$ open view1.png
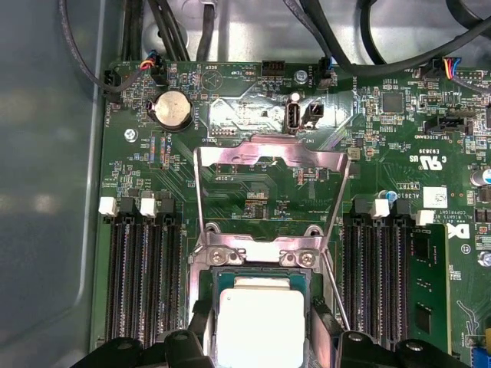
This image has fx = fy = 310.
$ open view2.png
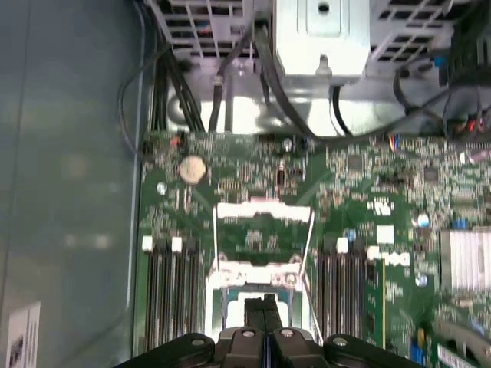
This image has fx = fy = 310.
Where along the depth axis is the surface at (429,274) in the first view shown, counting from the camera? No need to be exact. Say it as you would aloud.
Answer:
one hundred forty-one millimetres
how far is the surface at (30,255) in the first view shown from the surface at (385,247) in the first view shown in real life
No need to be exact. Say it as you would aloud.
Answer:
one hundred sixty-three millimetres
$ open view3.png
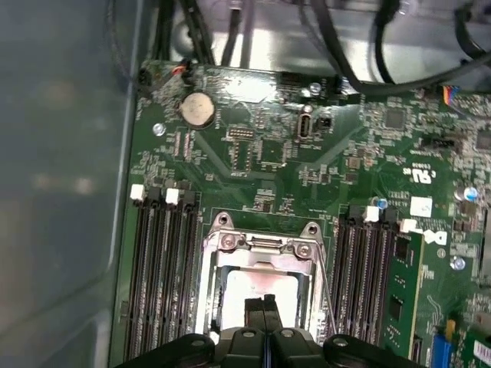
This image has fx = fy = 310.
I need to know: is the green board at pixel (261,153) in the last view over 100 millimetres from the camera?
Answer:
yes
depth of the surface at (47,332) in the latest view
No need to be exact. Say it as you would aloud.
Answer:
one hundred thirty millimetres
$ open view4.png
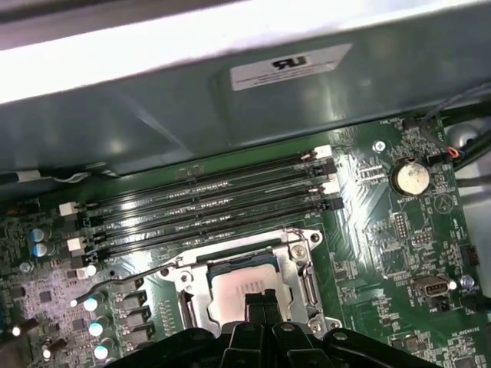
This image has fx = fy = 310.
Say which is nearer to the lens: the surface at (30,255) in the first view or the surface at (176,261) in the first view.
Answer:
the surface at (30,255) in the first view
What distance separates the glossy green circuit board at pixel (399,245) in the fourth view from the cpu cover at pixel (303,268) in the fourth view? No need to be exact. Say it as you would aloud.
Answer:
sixty-three millimetres
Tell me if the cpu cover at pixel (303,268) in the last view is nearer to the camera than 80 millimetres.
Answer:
no
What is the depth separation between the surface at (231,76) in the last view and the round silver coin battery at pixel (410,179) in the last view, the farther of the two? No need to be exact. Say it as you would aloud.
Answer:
one hundred seven millimetres
